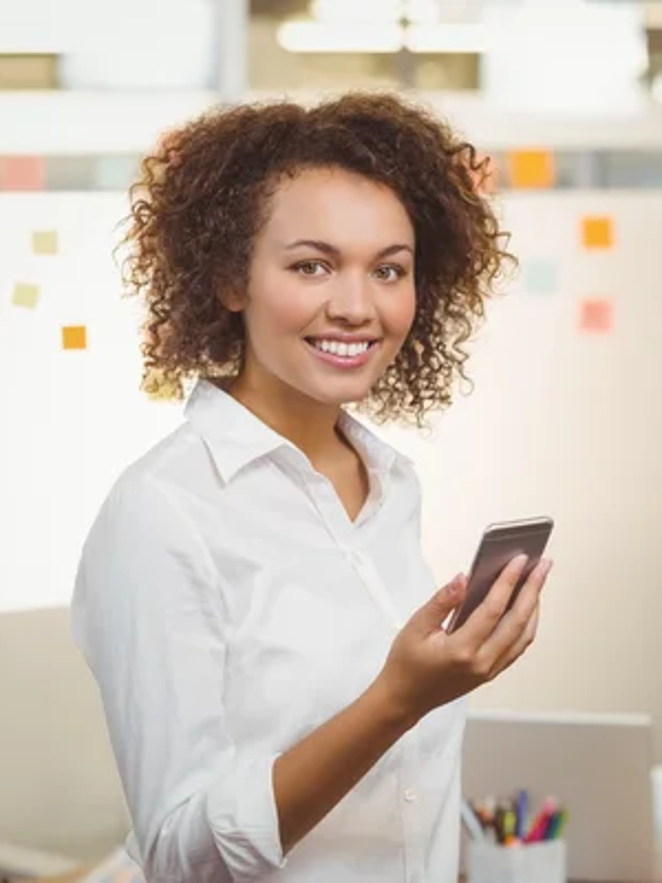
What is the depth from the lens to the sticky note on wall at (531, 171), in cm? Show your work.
Edges: (508, 169), (554, 169)
Physical size parallel to the image plane ≈ 9.8 cm
Size in the image = 554 - 508 = 46 px
Focal length ≈ 1940 px
Distance from the camera = focal length * physical size / size in the image = 1940 * 9.8 / 46 = 413.3 cm
